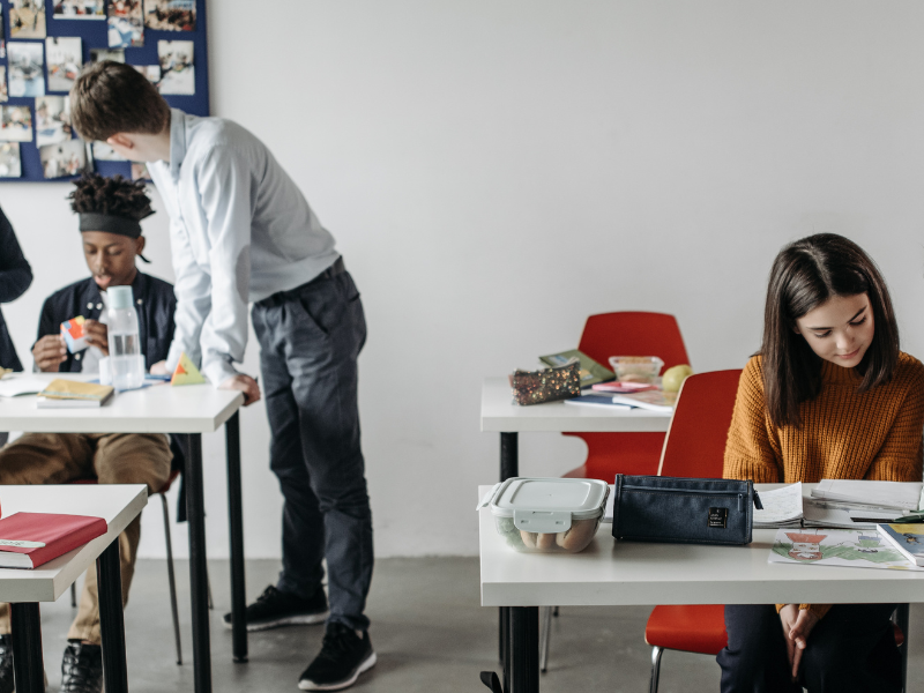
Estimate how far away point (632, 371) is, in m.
2.723
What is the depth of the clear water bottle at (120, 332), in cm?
243.4
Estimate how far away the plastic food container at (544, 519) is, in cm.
131.1
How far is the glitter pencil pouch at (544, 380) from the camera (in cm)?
246.1
